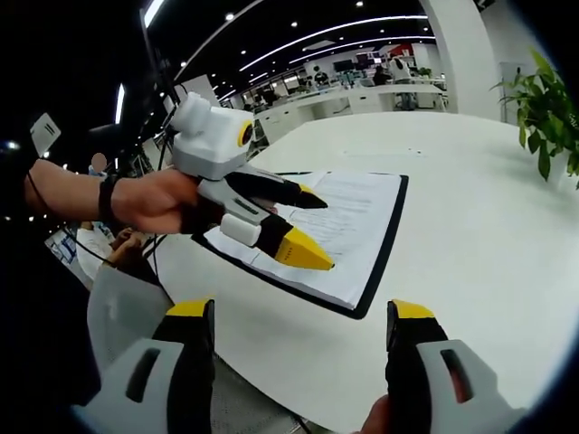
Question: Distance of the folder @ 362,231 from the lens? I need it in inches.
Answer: 11.3 inches or so.

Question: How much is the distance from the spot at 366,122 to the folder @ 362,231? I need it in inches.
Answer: roughly 28.1 inches

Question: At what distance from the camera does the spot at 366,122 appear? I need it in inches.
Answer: Around 30.2 inches.

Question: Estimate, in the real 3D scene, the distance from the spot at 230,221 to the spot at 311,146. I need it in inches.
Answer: ~25.0 inches

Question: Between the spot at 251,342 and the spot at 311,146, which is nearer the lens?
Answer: The spot at 251,342, it seems.

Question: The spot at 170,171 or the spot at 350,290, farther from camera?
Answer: It would be the spot at 350,290.

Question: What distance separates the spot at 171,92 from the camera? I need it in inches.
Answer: Its depth is about 19.6 inches.

